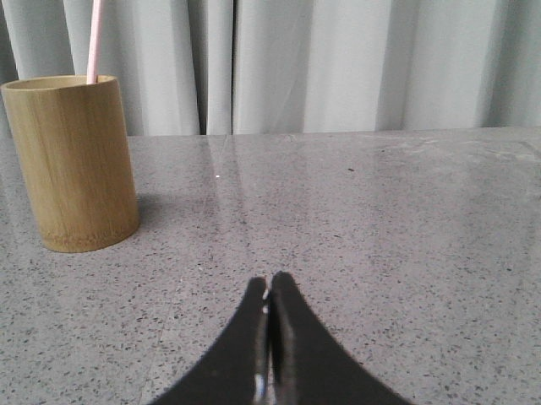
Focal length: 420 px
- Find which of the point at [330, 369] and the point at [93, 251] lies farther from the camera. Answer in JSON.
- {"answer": "point at [93, 251]"}
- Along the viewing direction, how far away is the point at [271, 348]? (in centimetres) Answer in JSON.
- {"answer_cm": 9.0}
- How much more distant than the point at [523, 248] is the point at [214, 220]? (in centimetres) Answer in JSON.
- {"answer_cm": 5.9}
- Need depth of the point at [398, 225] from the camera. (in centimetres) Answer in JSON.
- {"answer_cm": 36.3}
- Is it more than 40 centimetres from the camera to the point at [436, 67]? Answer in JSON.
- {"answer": true}
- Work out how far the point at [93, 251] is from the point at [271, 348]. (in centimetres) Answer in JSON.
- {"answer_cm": 27.9}
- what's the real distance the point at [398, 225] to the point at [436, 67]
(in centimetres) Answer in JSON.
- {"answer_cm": 40.4}
